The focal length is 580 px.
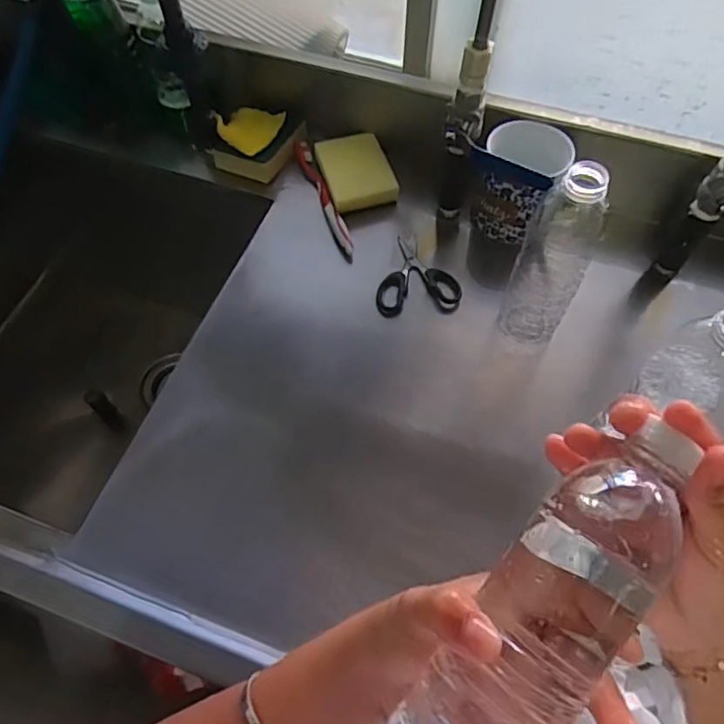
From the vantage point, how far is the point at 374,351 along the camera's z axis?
1.995 ft

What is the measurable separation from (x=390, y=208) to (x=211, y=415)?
330 millimetres

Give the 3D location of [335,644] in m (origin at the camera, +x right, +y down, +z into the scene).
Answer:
(-0.014, 0.145, 0.298)

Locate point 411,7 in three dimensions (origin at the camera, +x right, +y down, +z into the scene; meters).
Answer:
(0.057, -0.410, 0.669)

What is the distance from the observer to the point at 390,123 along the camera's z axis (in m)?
0.71

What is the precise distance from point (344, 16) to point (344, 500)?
601 mm

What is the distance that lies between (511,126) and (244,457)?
44.2 centimetres

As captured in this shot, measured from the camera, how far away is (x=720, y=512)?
0.826 ft

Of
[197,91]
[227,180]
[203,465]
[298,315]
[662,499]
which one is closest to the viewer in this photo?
[662,499]

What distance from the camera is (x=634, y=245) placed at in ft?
2.31

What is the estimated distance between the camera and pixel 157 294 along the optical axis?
3.617ft

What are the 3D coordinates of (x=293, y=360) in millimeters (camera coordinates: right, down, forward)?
(-69, -1, 583)

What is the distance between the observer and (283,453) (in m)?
0.55

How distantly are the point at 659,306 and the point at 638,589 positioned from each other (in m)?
0.53

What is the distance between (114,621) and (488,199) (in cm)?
54.7

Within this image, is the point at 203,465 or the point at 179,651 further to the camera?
the point at 203,465

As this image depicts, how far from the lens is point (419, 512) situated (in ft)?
1.64

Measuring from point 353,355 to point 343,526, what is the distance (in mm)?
178

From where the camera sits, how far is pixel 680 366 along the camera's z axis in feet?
1.48

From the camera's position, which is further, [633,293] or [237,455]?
[633,293]

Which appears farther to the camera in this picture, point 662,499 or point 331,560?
point 331,560

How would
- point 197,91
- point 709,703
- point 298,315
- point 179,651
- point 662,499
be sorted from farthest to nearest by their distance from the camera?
1. point 197,91
2. point 298,315
3. point 179,651
4. point 709,703
5. point 662,499

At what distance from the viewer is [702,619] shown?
0.27 m
